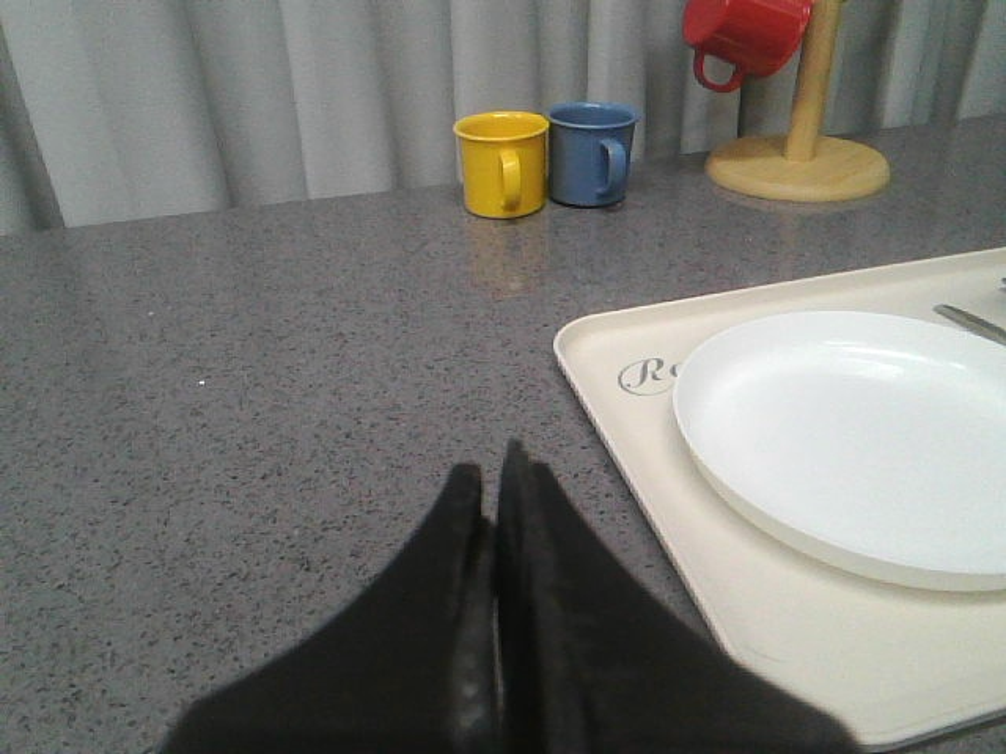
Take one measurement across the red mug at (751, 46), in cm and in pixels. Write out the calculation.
Real size ≈ 7.6 cm
Opposite edges: (692, 46), (797, 46)
Size in pixels = 797 − 692 = 105 px
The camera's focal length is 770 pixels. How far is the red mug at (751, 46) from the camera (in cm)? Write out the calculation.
Distance = focal length × real size / size in pixels = 770 × 7.6 / 105 = 55.7 cm
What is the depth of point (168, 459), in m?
0.37
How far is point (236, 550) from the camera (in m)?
0.32
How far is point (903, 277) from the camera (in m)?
0.49
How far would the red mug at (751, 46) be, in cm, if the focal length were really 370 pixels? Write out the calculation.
Distance = focal length × real size / size in pixels = 370 × 7.6 / 105 = 26.8 cm
